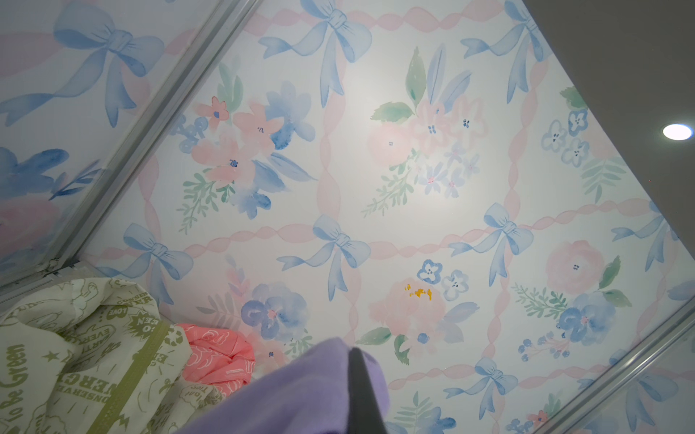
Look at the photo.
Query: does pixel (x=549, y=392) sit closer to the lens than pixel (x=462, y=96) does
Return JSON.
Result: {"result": false}
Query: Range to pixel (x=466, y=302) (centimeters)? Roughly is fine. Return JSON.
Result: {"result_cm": 60}
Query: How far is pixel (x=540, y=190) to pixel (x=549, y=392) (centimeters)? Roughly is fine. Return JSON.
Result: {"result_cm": 55}
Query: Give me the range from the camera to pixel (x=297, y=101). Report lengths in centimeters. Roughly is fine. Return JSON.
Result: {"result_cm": 47}
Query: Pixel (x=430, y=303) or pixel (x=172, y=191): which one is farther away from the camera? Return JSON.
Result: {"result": "pixel (x=430, y=303)"}
